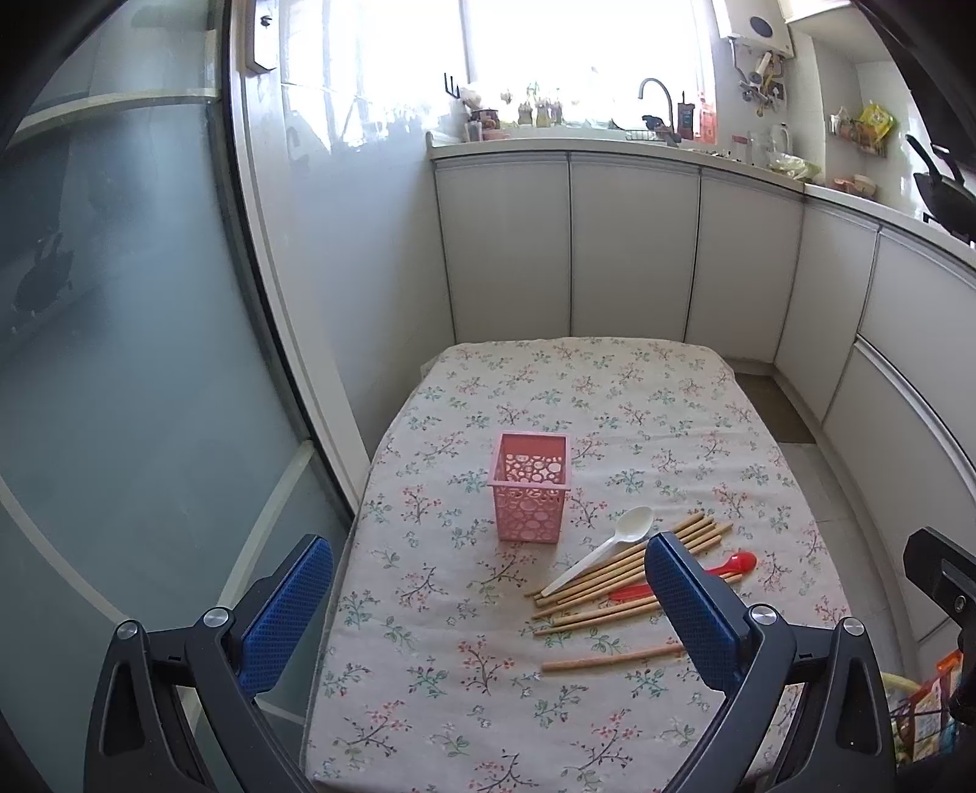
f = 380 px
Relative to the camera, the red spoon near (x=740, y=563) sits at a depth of 34.3 centimetres.
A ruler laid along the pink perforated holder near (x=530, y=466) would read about 12.0 centimetres.
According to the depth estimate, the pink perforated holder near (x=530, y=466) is 42.1 centimetres from the camera.
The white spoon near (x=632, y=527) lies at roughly 40.0 centimetres from the camera.
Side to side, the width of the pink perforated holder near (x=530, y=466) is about 7.2 centimetres.
